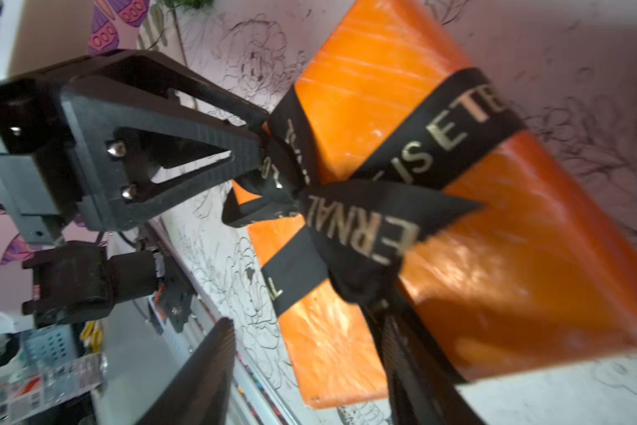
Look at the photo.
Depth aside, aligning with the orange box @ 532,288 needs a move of six centimetres right and three centimetres up.
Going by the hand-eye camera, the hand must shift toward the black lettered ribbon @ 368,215 up.
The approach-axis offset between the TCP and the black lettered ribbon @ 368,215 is one centimetre.
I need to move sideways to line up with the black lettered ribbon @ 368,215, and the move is two centimetres right.
